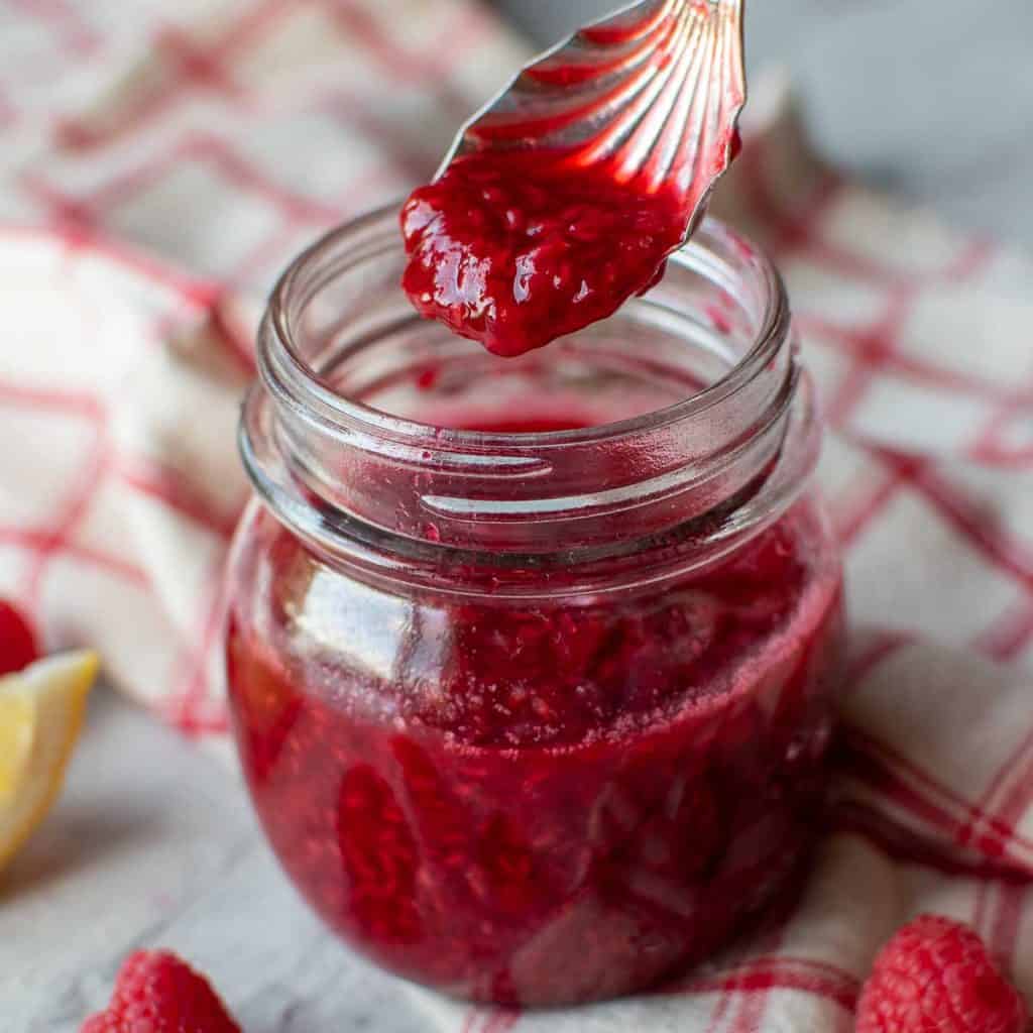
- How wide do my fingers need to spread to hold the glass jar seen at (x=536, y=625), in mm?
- 82 mm
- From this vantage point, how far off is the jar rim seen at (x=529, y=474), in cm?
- The depth is 30.5 cm.
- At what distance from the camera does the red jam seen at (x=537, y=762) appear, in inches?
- It's about 12.3 in away.
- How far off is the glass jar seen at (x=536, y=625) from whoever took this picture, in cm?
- Somewhere near 31.5 cm.
